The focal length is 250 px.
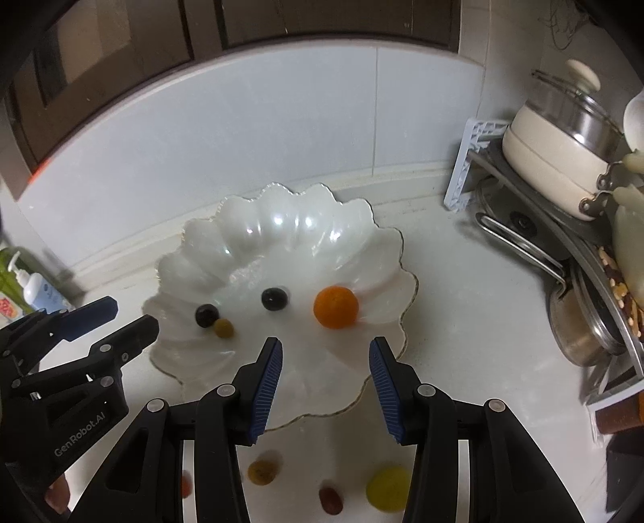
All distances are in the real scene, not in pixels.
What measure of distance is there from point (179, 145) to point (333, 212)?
21.4cm

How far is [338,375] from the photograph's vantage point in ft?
0.71

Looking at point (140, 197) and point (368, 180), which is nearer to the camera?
point (140, 197)

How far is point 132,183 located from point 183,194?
7.9 cm

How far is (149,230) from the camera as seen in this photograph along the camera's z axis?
30.7cm

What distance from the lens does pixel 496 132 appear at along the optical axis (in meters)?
0.25

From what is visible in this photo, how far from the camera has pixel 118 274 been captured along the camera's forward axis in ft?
1.07

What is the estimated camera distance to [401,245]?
0.24 m

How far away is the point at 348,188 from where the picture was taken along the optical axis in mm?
344

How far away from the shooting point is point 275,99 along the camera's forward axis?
8.92 inches

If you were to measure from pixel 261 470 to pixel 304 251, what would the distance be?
0.847 feet

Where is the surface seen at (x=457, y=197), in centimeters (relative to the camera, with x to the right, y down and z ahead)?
(20.5, -12.4, 33.7)

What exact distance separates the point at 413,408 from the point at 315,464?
186mm

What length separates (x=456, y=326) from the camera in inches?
10.28

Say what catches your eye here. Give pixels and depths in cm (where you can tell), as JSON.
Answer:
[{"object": "steel pan", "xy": [583, 338]}, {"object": "white scalloped dish", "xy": [281, 209], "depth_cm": 31.6}, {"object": "glass lid", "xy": [578, 89]}, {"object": "small olive-coloured fruit", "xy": [223, 328], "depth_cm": 25.0}]

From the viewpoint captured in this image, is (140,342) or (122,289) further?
(122,289)

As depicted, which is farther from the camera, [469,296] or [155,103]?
[469,296]

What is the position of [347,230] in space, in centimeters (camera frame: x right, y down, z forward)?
(2.6, -5.6, 29.5)
